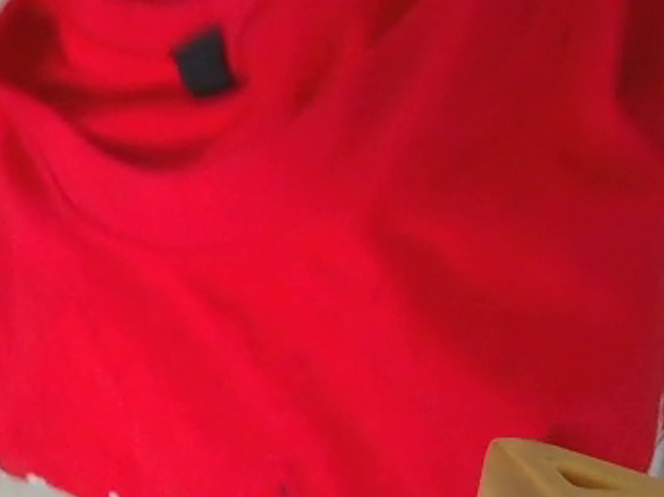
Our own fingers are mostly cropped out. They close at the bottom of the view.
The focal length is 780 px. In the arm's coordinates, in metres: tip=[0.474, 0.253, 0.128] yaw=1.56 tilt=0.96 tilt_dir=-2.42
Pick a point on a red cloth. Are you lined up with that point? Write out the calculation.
Red cloth: at (429, 234)
Going straight down, the gripper lands at: (517, 426)
Gap right in the image ≈ -0.012 m
Gap up in the image ≈ 0.038 m
Image right, in the arm's axes = (cos(yaw), sin(yaw)) = (cos(1.56), sin(1.56)) = (0.011, 1.000)
Image up, in the arm's axes = (-sin(yaw), cos(yaw)) = (-1.000, 0.011)
Move = gap right × image right + gap up × image up = -0.012 × (0.011, 1.000) + 0.038 × (-1.000, 0.011) = (-0.038, -0.012) m
Goal = tip + move = (0.474, 0.253) + (-0.038, -0.012) = (0.436, 0.241) m
Distance to move = √((-0.038)² + (-0.012)²) = 0.040 m
Lined up (within 0.02 m)? 0.040 ≥ 0.02, so no
